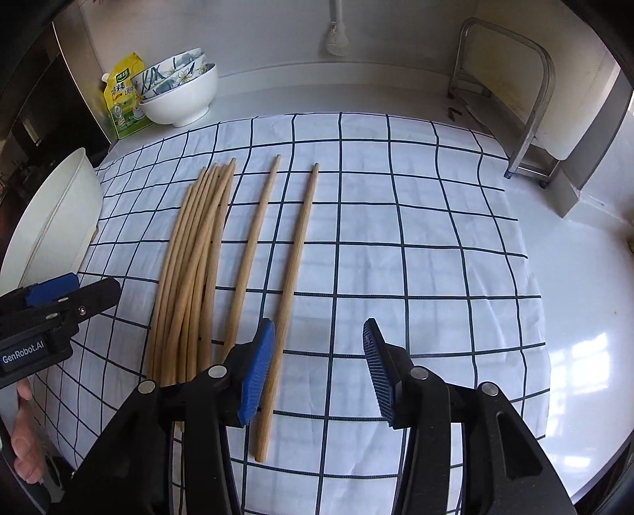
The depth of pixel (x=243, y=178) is 0.215 m.
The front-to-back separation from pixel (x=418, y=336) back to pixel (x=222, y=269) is 0.032 m.
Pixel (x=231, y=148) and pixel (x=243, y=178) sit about 0.053 m from each other.
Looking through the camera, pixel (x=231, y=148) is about 0.232 m away.
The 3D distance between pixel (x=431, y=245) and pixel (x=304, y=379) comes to 0.129 m.
